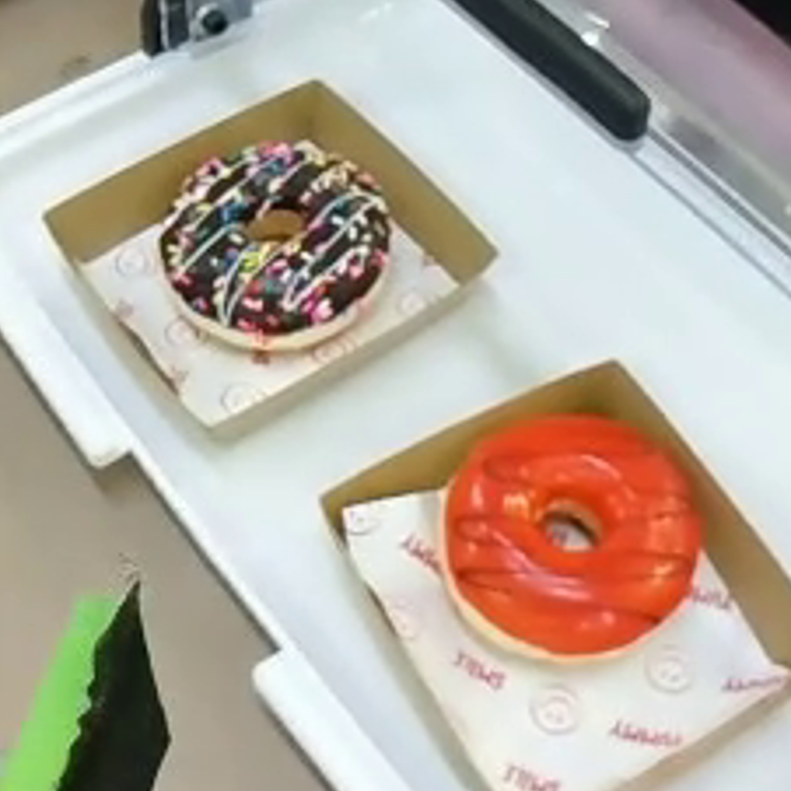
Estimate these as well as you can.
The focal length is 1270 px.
Suppose the red donut at (575,526) stays put and the chocolate donut at (278,229) gets nudged toward it. Seen from the camera, does the chocolate donut at (278,229) slide left or right?

Right

Which direction word would guide someone correctly about where the red donut at (575,526) is relative to the chocolate donut at (278,229), left or right?

Right

If paint floods the photo upward from the bottom, does the red donut at (575,526) stay clear of it longer than the chocolate donut at (278,229)?

No

On a centred gripper, which side is a bumper pad against the cardboard box at (99,218) least needed, left or right?

Right

